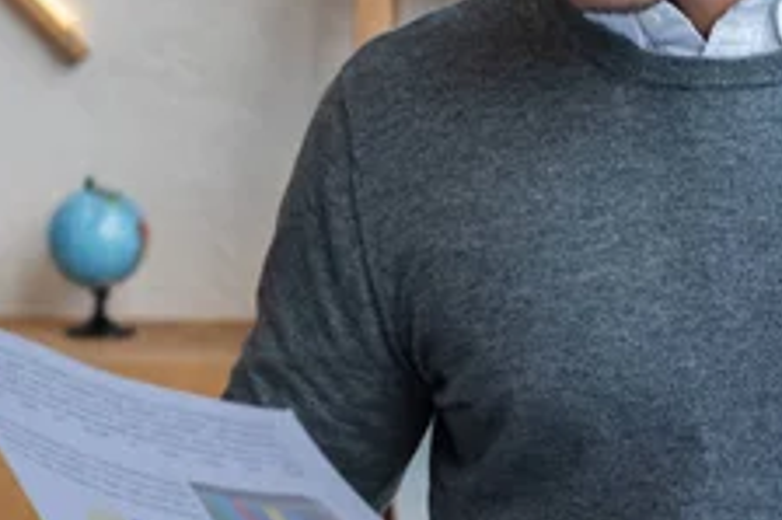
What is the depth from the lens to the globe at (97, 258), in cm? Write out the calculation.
Opposite edges: (107, 187), (78, 337)
Real span parallel to the image plane ≈ 16.0 cm
Span in pixels = √((107 − 78)² + (337 − 187)²) = 153 px
Focal length ≈ 2550 px
Depth = focal length × real span ÷ span in pixels = 2550 × 16.0 ÷ 153 = 266.7 cm
